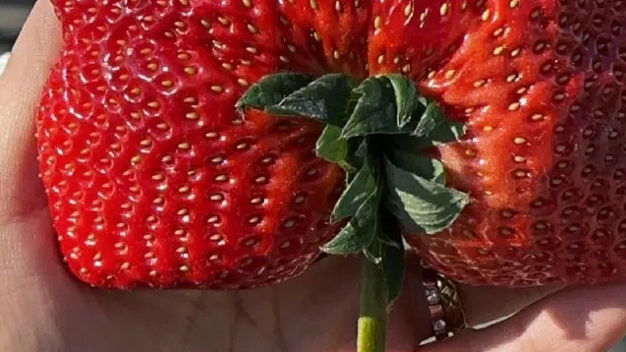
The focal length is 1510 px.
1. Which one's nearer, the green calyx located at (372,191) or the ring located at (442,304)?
The green calyx.
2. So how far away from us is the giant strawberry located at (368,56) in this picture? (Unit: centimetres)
28.0 centimetres.
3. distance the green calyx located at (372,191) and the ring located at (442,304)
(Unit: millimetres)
76 millimetres.
